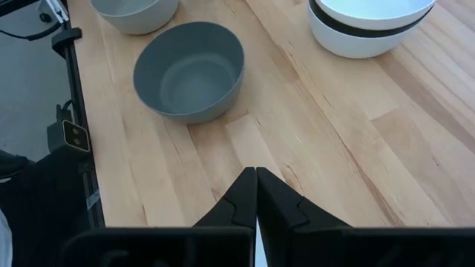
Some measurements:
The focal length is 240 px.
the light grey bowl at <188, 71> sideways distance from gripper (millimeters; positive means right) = -89
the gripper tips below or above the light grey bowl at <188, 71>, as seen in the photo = below
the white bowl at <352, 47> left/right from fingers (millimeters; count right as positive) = 148
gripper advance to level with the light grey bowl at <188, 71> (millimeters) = 312
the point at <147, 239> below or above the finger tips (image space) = below
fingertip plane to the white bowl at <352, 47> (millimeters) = 256
